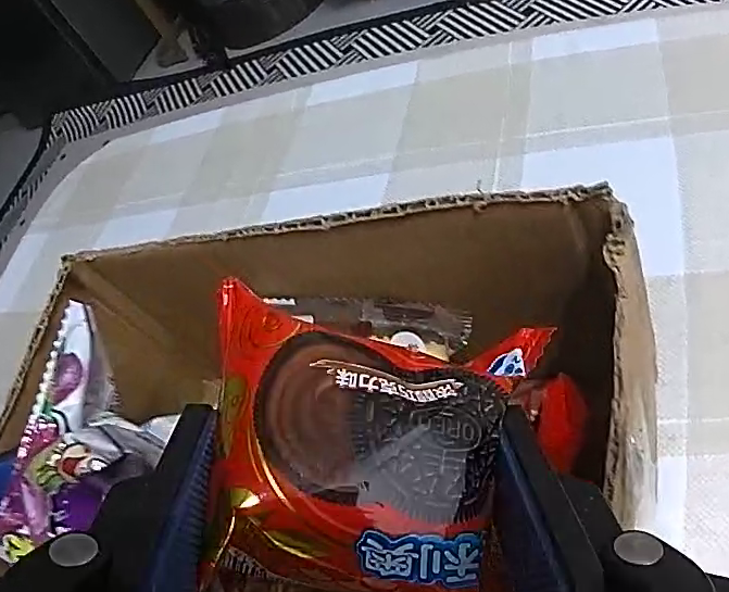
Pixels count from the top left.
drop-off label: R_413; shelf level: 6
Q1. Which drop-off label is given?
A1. R_413

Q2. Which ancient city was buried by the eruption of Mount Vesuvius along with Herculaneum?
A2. Pompeii

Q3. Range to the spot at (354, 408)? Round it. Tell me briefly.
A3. It's roughly 5in from the lens.

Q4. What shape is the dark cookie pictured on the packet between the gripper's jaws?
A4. The cookie is round.

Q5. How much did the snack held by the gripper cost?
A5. The photo can't tell me that.

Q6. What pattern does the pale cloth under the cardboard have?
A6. It has a checked pattern of beige and white squares.

